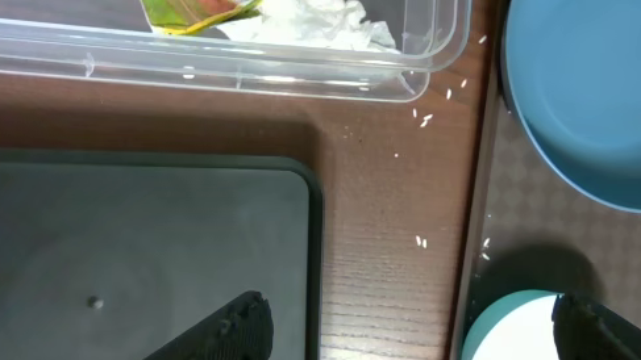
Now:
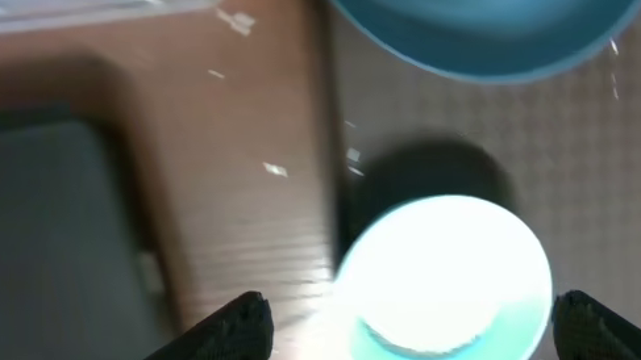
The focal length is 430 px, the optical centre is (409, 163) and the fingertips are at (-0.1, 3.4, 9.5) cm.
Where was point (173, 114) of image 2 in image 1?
[354, 179]
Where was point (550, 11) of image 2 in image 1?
out of view
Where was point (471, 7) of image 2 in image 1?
[605, 145]
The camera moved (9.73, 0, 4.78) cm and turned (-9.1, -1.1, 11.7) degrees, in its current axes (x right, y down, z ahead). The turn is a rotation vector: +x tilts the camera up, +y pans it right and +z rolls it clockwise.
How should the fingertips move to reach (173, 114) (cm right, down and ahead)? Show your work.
Match in image 1: (354, 179)
Lens distortion: small
Corrected for the turn = (354, 179) rotated by (9.1, 1.1, -11.7) degrees = (360, 121)
Shift in x = 360 - 173 = 187 px
Pixels from centre = 360 - 409 = -49 px
Depth = (focal length × move right - pixels from centre × move ahead) / shift = (430 × 9.73 - (-49) × 4.78) / 187 = (4183.9 - (-234.22)) / 187 = 4418.12 / 187 = 23.6 cm
Right of the camera = (x - centre x) × depth / focal length = (173 - 409) × 23.6 / 430 = -13.0 cm
Down from the camera = (y - centre y) × depth / focal length = (114 - 163) × 23.6 / 430 = -2.7 cm
Offset = (right, down, depth) - fingertips = (-13.0, -2.7, 23.6) - (-0.1, 3.4, 9.5) = (-12.9, -6.1, 14.1) cm
If I closed now, would that point be between the fingertips? no
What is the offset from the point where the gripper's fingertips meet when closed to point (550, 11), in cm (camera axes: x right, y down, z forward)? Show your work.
Match in image 1: out of view, so can't triangulate
Depth by eye ≈ 25.2 cm
Right of the camera = (x - centre x) × depth / focal length = (550 - 409) × 25.2 / 430 = 8.3 cm
Down from the camera = (y - centre y) × depth / focal length = (11 - 163) × 25.2 / 430 = -8.9 cm
Offset = (right, down, depth) - fingertips = (8.3, -8.9, 25.2) - (-0.1, 3.4, 9.5) = (8.4, -12.3, 15.7) cm
If I closed now, would that point be between the fingertips? no
